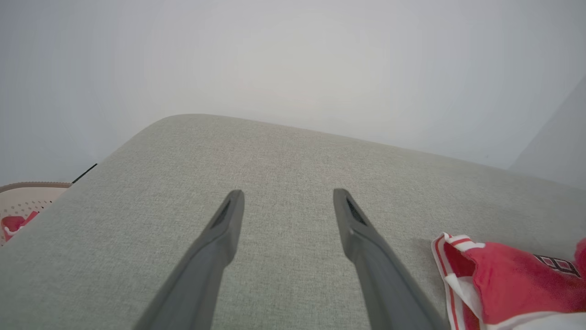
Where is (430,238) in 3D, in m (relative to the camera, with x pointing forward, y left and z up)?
(0.257, -0.160, -0.092)

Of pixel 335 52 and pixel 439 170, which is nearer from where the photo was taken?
pixel 439 170

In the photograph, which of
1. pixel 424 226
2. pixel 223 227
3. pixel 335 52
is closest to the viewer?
pixel 223 227

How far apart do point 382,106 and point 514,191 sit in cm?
34.2

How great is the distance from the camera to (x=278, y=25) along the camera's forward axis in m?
0.517

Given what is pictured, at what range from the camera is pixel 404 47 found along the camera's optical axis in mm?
531

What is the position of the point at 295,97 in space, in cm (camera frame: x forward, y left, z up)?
(61.2, -0.9, 16.6)

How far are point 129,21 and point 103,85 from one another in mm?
208

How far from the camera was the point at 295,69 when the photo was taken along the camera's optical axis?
571 millimetres

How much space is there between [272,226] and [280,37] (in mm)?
464

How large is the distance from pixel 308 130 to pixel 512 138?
25.55 inches

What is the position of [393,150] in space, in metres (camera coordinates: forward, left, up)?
(0.443, -0.199, 0.017)

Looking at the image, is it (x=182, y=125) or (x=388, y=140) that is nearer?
(x=182, y=125)

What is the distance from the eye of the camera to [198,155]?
0.336m

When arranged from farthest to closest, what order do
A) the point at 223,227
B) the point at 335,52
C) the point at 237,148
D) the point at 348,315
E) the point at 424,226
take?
the point at 335,52 → the point at 237,148 → the point at 424,226 → the point at 348,315 → the point at 223,227

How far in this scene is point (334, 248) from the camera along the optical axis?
0.230m

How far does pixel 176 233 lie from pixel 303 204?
0.139 meters

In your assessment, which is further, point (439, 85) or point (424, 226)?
point (439, 85)

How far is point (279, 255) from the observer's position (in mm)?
216

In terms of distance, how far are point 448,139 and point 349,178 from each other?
20.20 inches

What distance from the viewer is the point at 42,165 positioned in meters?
0.601

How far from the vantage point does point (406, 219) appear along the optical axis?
0.905 ft

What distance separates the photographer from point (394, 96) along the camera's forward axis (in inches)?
23.47
